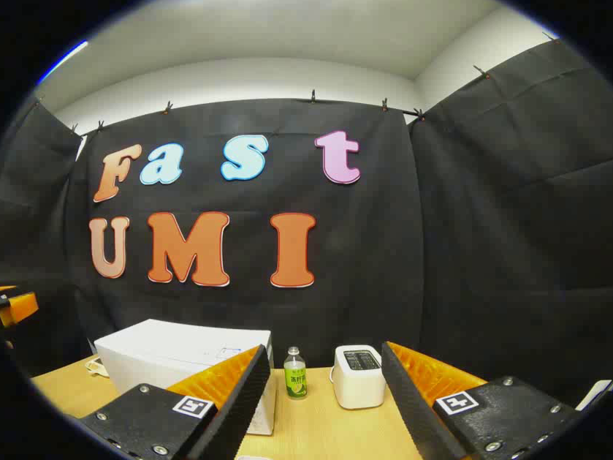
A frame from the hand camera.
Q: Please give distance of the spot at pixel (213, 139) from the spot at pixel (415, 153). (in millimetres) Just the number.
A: 1008
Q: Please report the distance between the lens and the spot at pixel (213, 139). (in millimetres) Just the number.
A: 943
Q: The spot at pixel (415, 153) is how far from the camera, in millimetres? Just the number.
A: 1091
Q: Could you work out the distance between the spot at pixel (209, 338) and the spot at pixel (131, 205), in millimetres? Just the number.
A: 787
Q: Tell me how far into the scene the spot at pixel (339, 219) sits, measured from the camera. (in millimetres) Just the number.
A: 938
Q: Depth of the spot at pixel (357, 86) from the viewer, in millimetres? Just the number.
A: 1377
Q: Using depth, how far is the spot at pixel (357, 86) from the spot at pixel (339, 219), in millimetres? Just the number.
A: 1239
